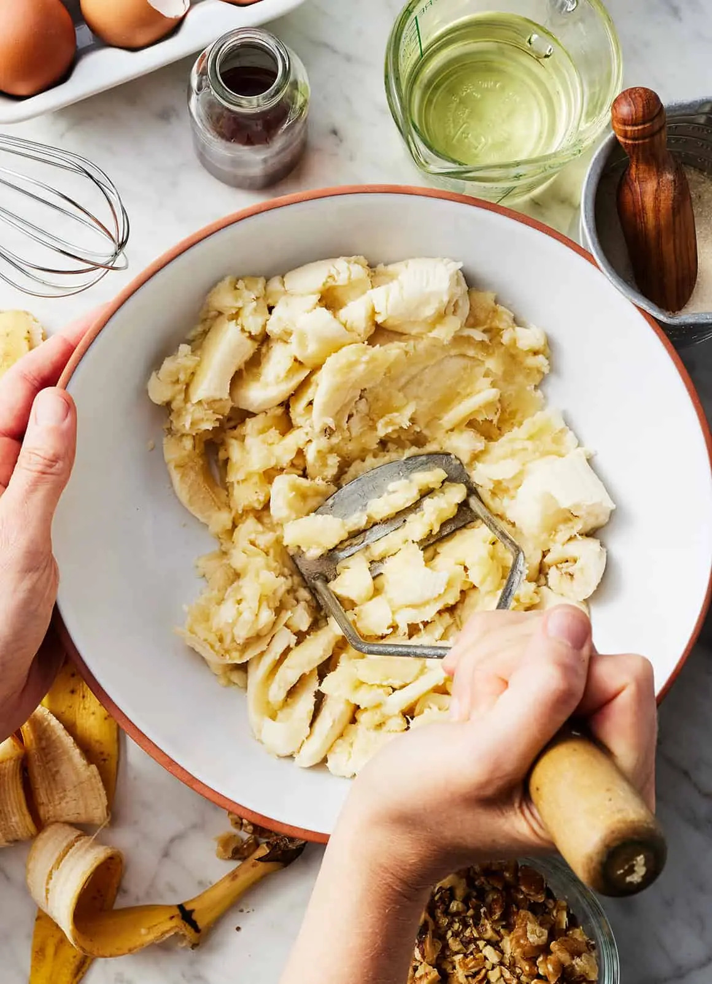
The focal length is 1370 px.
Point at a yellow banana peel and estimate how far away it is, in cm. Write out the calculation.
Position in the image: (132, 928)
Edges: (32, 894), (301, 851)
Apparent size = √((301 - 32)² + (894 - 851)²) = 272 px
Real size ≈ 12.6 cm
Distance = focal length · real size / apparent size = 1370 · 12.6 / 272 = 63.5 cm
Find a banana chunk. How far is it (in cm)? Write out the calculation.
Position in the image: (560, 496)
Edges: (509, 507), (604, 487)
Apparent size = √((604 - 509)² + (507 - 487)²) = 97 px
Real size ≈ 4.3 cm
Distance = focal length · real size / apparent size = 1370 · 4.3 / 97 = 60.7 cm
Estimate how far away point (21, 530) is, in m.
0.551
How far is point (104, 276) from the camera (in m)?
0.650
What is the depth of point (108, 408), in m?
0.595
